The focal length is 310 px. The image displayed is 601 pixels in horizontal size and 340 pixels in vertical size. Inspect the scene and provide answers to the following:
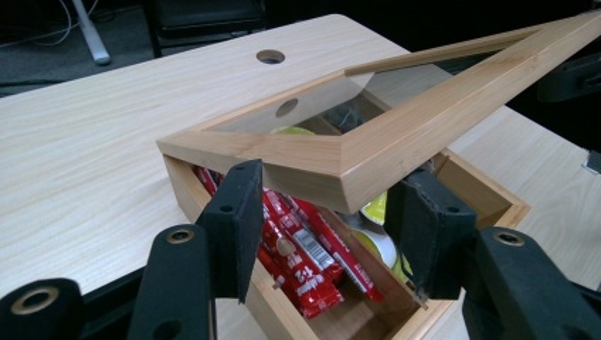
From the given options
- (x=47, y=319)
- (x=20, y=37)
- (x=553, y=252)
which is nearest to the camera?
(x=47, y=319)

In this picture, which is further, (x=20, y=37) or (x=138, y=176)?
(x=20, y=37)

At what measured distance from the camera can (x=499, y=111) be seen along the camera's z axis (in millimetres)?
489

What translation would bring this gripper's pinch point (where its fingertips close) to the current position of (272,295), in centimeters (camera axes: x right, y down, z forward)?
(-2.7, 7.1, 8.0)

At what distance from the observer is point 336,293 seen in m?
0.20

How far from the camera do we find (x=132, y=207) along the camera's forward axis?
1.011ft

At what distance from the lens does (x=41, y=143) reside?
349 millimetres

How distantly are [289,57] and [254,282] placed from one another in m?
0.43

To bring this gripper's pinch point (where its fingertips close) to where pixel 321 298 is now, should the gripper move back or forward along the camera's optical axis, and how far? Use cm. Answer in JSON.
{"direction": "forward", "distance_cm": 8.0}

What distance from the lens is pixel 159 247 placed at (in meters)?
0.07

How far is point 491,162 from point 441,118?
37.2 centimetres

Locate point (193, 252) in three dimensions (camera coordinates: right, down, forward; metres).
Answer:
(-0.022, 0.017, 0.063)

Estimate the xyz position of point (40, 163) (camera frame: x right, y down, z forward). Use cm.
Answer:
(-28.3, -0.7, 33.2)

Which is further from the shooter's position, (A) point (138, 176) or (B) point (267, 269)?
(A) point (138, 176)

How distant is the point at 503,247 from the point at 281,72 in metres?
0.47

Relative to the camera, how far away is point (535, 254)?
6.0cm

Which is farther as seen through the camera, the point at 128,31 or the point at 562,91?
the point at 128,31

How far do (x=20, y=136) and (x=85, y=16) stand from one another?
169.3cm

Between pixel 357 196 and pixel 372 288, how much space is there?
0.16 metres

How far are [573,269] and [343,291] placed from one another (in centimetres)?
24.7

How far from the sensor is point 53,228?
285 mm

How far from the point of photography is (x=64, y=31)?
5.367 feet

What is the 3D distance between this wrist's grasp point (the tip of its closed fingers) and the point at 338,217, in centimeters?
13.0

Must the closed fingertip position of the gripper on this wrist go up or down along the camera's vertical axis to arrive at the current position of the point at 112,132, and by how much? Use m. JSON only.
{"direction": "up", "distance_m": 0.054}

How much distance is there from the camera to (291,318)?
0.610 feet

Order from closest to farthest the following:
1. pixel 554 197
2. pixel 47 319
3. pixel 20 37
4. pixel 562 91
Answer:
pixel 47 319, pixel 562 91, pixel 554 197, pixel 20 37

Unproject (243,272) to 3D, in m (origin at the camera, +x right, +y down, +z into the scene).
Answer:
(-0.014, 0.025, 0.076)
